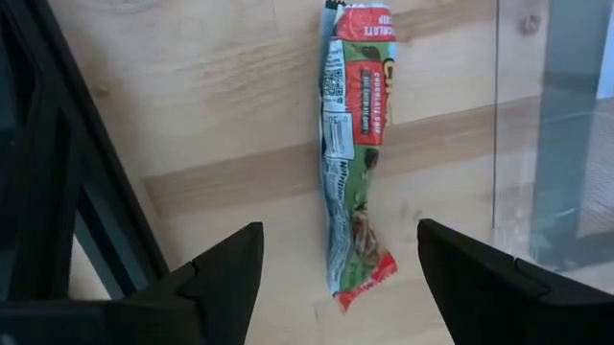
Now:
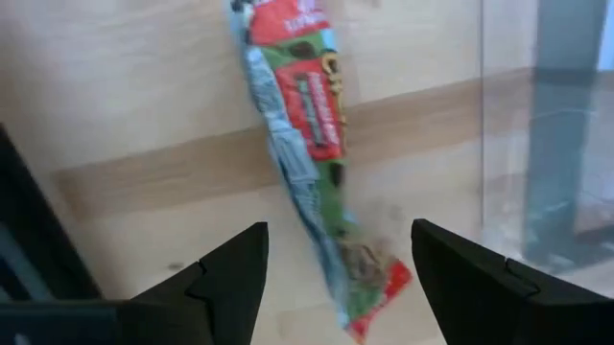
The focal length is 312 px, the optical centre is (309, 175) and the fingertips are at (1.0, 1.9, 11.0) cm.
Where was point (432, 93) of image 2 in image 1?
[454, 116]
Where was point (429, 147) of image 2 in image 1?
[449, 160]
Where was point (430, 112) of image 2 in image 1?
[452, 132]
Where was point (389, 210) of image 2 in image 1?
[413, 214]
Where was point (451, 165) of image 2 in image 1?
[468, 176]
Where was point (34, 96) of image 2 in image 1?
[136, 117]
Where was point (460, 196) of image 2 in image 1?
[474, 203]
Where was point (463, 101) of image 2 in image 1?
[481, 123]
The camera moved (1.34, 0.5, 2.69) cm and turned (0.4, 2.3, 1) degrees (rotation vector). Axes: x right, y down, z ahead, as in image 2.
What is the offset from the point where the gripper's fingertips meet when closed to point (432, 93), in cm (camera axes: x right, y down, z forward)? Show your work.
Same point in image 1: (454, 116)
Lens distortion: small
With the camera's turn undone = (454, 116) rotated by (-0.4, -2.3, -1) degrees = (438, 117)
Disparity in y = 117 − 93 = 24 px
Pixels from centre = 117 − 175 = -58 px
Depth = (focal length × move down − pixels from centre × move ahead) / disparity = (312 × 0.5 − (-58) × 2.69) / 24 = (156 − (-156.02)) / 24 = 312.02 / 24 = 13.0 cm
Right of the camera = (x − centre x) × depth / focal length = (432 − 309) × 13.0 / 312 = 5.1 cm
Down from the camera = (y − centre y) × depth / focal length = (93 − 175) × 13.0 / 312 = -3.4 cm
From the fingertips = (right, down, depth) − fingertips = (5.1, -3.4, 13.0) − (1.0, 1.9, 11.0) = (4.1, -5.3, 2.0) cm
Would the fingertips close on that exact spot? no
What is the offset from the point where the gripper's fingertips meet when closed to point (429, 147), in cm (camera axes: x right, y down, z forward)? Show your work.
Same point in image 1: (449, 160)
Lens distortion: small, but the shift is too small to rely on once the turn is undone
Estimated depth ≈ 13.6 cm
Right of the camera = (x − centre x) × depth / focal length = (429 − 309) × 13.6 / 312 = 5.2 cm
Down from the camera = (y − centre y) × depth / focal length = (147 − 175) × 13.6 / 312 = -1.2 cm
From the fingertips = (right, down, depth) − fingertips = (5.2, -1.2, 13.6) − (1.0, 1.9, 11.0) = (4.2, -3.1, 2.6) cm
Would the fingertips close on that exact spot? no
